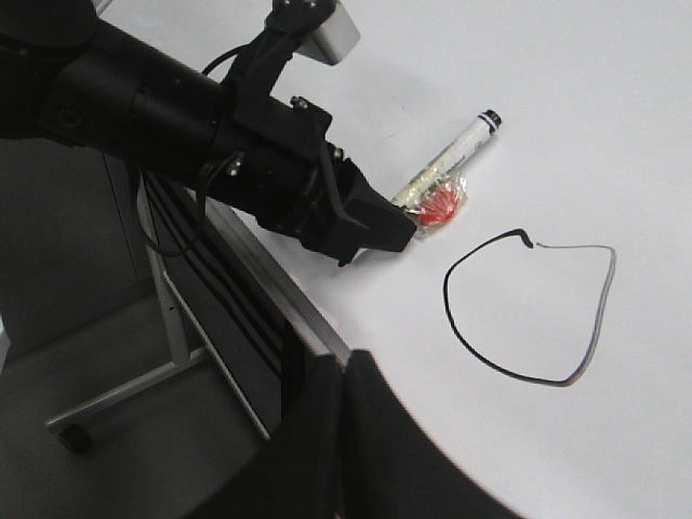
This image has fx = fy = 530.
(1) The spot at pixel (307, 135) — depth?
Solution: Somewhere near 27.7 cm.
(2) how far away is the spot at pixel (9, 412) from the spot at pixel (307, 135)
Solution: Approximately 129.8 cm.
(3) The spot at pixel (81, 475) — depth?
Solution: That's 111.5 cm.
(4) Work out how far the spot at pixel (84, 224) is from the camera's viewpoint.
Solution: The spot at pixel (84, 224) sits about 103.3 cm away.
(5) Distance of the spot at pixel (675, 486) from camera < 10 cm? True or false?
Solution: False
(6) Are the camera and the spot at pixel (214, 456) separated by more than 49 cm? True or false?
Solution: True
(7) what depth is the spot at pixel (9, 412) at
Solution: 123.0 cm from the camera.
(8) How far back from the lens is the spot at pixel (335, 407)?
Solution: I'd estimate 8.8 cm.
